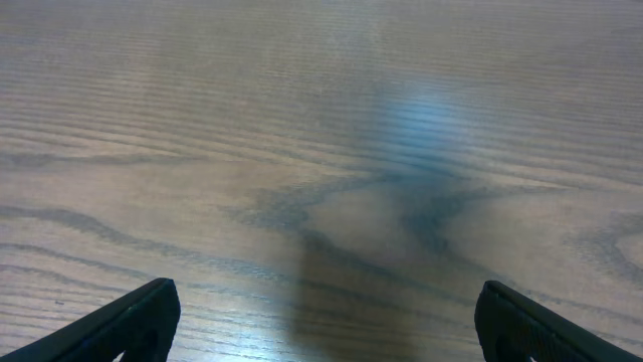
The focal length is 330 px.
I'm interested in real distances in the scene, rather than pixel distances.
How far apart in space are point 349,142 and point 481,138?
3.73 inches

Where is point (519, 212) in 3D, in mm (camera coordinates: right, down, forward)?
(128, 20, 211)

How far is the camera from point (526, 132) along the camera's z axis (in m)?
0.232

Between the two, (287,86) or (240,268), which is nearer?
(240,268)

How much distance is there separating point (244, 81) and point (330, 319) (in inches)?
7.31

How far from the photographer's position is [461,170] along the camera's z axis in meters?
0.223

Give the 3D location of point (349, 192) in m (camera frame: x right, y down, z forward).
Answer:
(0.017, 0.007, 0.221)

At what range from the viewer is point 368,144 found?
0.767 feet

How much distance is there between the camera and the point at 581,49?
0.844ft

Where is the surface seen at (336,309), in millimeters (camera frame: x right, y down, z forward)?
(7, 76, 194)

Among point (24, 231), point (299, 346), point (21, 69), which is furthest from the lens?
point (21, 69)

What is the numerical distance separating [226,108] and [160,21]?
11.8cm

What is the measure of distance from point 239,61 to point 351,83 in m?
0.094

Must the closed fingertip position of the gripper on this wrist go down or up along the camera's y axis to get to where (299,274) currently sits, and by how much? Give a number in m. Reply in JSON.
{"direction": "down", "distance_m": 0.023}

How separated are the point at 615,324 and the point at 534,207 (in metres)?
0.075

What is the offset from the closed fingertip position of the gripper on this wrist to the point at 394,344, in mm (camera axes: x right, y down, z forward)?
(41, 59, 91)

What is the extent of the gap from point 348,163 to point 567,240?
14.7cm

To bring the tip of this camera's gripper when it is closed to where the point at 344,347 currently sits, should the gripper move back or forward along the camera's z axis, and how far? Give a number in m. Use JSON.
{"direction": "forward", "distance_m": 0.092}

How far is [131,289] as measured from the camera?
203 mm

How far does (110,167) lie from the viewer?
0.772 feet

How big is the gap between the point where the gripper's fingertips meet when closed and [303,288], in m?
0.109

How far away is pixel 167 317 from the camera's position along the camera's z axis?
92 millimetres

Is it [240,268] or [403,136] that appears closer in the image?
[240,268]

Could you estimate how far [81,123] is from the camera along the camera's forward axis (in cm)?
25.0

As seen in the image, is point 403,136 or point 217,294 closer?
point 217,294

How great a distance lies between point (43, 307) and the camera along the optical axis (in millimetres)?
202

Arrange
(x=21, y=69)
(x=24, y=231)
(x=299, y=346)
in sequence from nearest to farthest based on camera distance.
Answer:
(x=299, y=346)
(x=24, y=231)
(x=21, y=69)
